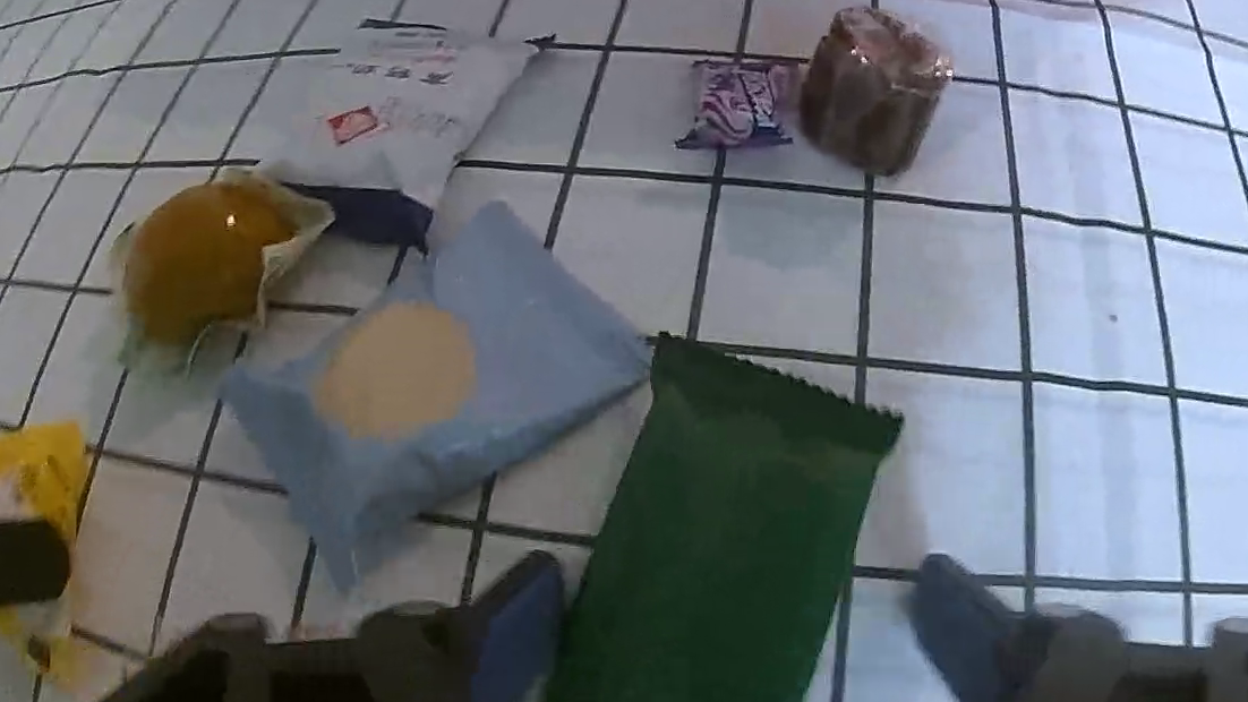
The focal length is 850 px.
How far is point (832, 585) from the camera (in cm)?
14.3
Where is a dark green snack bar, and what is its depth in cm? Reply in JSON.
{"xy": [719, 568], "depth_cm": 14.1}
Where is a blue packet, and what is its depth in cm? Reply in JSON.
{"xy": [480, 354], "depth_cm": 17.3}
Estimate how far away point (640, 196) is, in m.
0.207
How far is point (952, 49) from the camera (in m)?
0.233
